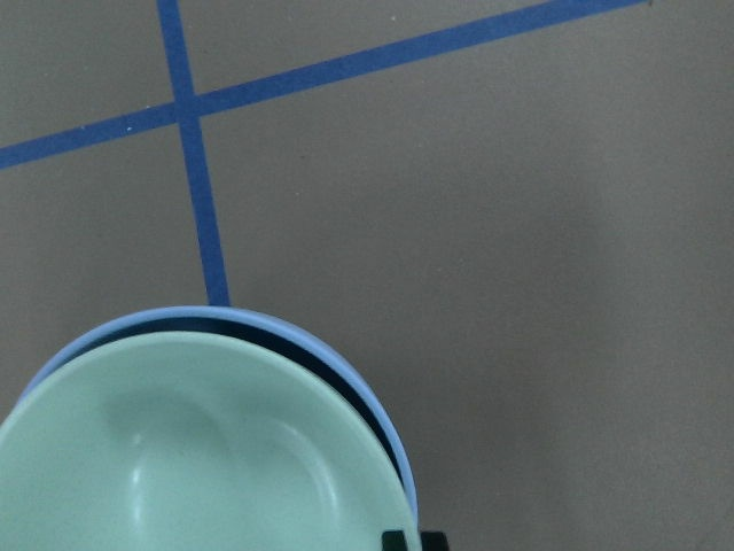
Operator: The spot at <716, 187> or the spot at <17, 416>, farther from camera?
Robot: The spot at <716, 187>
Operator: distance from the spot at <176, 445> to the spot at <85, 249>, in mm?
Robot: 110 millimeters
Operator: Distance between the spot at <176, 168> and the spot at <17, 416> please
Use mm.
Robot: 120 millimeters
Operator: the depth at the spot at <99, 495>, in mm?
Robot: 182 millimeters
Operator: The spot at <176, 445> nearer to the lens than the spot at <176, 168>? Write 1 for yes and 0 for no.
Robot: 1
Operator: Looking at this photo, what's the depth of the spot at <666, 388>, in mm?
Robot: 205 millimeters
